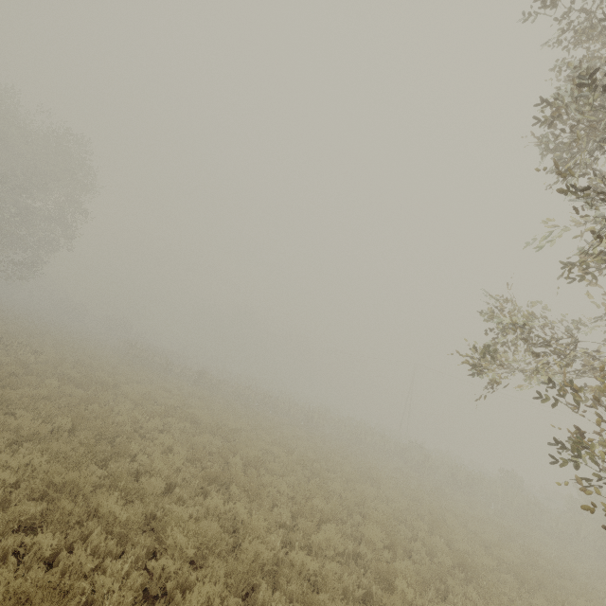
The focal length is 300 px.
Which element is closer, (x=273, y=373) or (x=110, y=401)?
(x=110, y=401)

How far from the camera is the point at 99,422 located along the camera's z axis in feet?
28.6

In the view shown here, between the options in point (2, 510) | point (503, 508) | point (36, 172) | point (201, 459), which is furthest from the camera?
point (36, 172)

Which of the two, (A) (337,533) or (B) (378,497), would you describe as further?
(B) (378,497)

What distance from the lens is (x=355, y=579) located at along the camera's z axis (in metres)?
6.31

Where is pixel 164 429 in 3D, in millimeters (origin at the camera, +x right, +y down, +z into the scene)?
(-5340, 4866, 11664)

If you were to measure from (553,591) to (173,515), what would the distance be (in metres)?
11.8

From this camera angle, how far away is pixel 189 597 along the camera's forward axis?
3994mm

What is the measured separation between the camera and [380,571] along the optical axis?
6.52 m

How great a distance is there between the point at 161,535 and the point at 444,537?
987cm

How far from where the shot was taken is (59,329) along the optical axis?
103 ft

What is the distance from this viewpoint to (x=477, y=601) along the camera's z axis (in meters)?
7.05

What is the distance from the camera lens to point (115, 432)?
937 centimetres

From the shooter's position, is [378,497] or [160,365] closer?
[378,497]

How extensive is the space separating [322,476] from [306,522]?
4.90 m

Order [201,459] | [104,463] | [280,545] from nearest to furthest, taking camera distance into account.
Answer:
[280,545] < [104,463] < [201,459]

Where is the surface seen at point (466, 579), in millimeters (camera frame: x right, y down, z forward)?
(4540, 7698, 8422)

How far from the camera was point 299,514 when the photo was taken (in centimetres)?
815

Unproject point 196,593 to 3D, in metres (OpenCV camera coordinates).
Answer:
(-1.43, 3.89, 4.06)

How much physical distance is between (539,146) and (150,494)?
32.0ft

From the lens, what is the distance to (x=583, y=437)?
4012 mm
